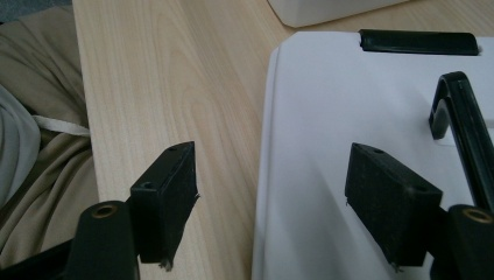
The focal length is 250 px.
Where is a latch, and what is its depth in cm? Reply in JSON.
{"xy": [417, 40], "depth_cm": 15.5}
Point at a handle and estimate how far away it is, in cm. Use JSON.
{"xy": [460, 117], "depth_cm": 8.1}
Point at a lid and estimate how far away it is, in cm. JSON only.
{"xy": [350, 117], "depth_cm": 13.7}
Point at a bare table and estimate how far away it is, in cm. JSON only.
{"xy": [175, 88], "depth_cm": 18.2}
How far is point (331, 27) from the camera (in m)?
0.201
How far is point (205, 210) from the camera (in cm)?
14.6
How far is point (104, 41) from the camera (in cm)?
20.2
